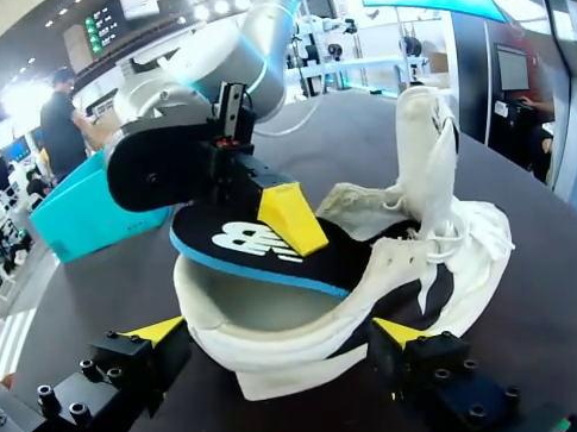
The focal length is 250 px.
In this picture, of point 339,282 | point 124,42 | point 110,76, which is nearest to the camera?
point 339,282

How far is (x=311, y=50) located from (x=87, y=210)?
121.57 inches

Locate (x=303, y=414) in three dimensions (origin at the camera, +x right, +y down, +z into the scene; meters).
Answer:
(0.013, 0.144, 0.142)

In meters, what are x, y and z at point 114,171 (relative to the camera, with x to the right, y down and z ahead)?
(-0.117, -0.031, 0.140)

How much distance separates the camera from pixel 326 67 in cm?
212.6

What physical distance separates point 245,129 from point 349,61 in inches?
105.32

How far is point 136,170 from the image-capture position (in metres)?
0.15

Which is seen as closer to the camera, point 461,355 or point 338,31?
point 461,355

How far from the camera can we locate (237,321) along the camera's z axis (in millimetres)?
123

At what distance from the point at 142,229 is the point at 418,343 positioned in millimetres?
445

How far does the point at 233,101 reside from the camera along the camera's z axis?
15.5 centimetres

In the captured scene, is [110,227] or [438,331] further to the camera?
[110,227]

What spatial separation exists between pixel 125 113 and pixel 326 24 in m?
3.04

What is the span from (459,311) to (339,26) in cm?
317.2

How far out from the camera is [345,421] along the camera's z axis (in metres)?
0.13

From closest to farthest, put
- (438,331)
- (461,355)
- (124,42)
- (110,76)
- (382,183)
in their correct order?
(461,355), (438,331), (382,183), (124,42), (110,76)

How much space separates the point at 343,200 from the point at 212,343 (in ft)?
0.39

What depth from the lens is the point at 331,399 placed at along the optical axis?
148 mm

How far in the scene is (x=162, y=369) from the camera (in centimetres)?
6.9

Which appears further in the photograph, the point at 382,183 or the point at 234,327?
the point at 382,183

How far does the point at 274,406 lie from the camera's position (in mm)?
151

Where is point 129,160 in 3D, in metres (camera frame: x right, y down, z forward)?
(-0.107, -0.039, 0.143)

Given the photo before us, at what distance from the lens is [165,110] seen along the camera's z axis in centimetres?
18.4
